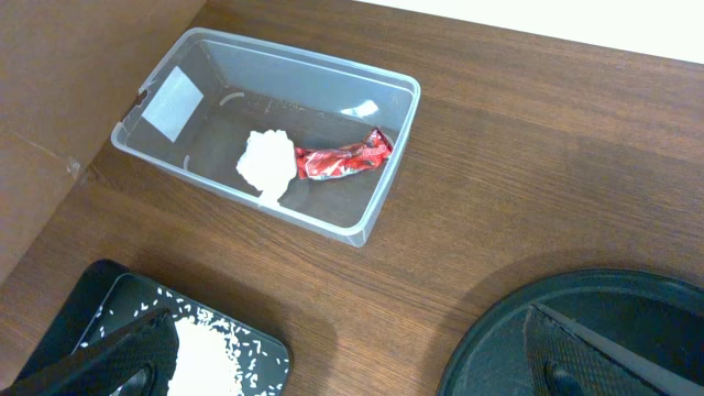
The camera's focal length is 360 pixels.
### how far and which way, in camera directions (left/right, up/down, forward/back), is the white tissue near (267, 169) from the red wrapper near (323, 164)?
left: 7 cm, down: 1 cm and forward: 1 cm

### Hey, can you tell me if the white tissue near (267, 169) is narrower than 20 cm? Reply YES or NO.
YES

